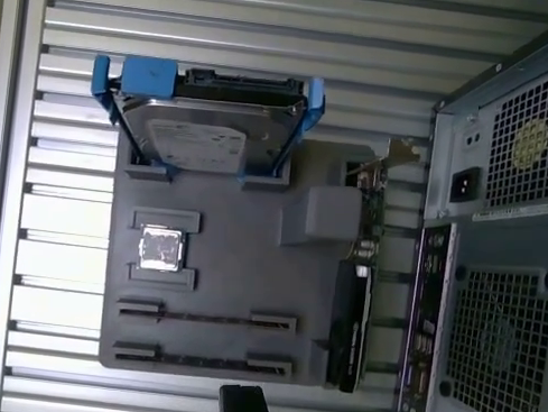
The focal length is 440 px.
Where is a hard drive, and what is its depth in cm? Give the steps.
Pixel: (201, 120)
Endpoints: (107, 111), (302, 135)
Size in the image = √((302 - 107)² + (135 - 111)²) = 196 px
True size ≈ 11.1 cm
Distance from the camera = focal length · true size / size in the image = 440 · 11.1 / 196 = 24.9 cm
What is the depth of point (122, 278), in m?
0.366
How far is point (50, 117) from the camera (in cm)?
37.6
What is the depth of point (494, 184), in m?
0.308
